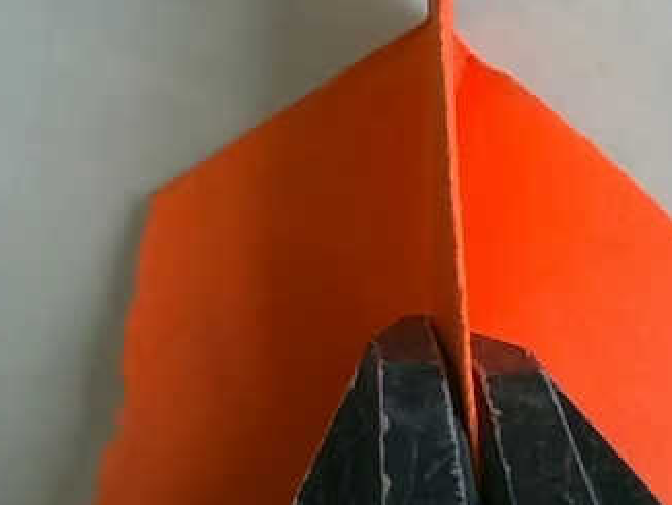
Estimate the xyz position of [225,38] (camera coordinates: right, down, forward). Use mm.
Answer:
(-18, -35, 133)

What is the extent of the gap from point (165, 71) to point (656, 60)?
7.9cm

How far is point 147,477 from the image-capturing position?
0.317ft

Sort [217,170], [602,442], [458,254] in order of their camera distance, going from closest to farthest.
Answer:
1. [602,442]
2. [458,254]
3. [217,170]

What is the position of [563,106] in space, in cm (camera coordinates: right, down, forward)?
(3.8, -2.4, 13.1)

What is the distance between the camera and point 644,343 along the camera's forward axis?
0.107 meters

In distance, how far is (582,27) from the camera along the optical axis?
128 mm

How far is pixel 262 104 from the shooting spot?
0.132 metres

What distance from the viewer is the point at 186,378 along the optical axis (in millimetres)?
102

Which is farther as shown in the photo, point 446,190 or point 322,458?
point 446,190

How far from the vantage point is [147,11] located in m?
0.132

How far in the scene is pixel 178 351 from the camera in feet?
0.340

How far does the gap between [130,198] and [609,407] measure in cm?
7.6

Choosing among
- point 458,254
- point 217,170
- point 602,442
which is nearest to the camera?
point 602,442

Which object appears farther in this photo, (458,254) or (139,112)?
(139,112)

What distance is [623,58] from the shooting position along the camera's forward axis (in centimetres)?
12.7

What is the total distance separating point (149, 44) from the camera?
0.430ft

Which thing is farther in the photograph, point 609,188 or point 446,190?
point 609,188

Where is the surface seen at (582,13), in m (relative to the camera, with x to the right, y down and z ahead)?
(0.040, -0.039, 0.129)

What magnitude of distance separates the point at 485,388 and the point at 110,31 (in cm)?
8.8

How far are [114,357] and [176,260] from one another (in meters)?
0.019
